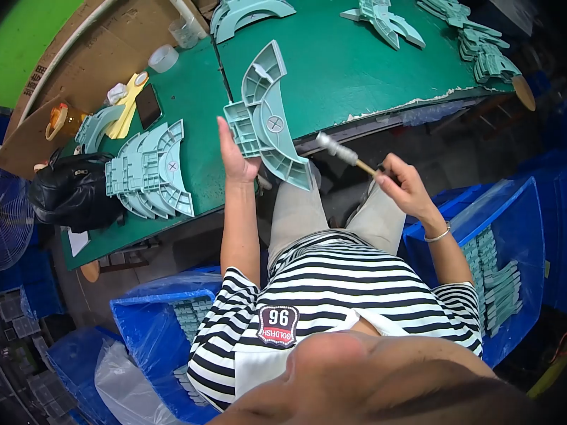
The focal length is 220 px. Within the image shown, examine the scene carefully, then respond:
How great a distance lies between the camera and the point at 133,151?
1.493ft

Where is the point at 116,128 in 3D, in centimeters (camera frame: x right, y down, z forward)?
(-56.1, -29.0, 53.8)

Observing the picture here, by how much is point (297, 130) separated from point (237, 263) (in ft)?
1.002

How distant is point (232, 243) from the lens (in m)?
0.402

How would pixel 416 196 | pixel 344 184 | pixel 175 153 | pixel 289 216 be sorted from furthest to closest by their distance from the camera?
1. pixel 344 184
2. pixel 289 216
3. pixel 175 153
4. pixel 416 196

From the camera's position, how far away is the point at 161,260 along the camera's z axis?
4.490 feet

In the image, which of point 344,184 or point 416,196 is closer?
point 416,196

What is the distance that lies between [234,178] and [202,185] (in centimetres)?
17.0

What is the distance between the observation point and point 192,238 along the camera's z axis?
1342 mm

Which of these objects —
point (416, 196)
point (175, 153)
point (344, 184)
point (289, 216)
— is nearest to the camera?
point (416, 196)

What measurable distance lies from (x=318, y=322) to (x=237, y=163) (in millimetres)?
275

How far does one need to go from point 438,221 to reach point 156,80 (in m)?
0.841

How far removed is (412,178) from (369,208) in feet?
1.230

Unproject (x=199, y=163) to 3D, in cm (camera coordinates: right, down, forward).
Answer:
(-20.7, -12.1, 50.1)

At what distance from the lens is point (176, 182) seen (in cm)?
47.3

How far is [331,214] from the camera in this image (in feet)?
3.835

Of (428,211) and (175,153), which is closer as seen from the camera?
(428,211)

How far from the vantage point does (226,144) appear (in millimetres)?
339

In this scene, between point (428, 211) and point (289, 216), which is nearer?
point (428, 211)

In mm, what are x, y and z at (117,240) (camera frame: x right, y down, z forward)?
(-525, 89, 538)

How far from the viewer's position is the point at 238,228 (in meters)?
0.401

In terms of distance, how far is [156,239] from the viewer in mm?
1282

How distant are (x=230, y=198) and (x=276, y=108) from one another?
0.586 feet
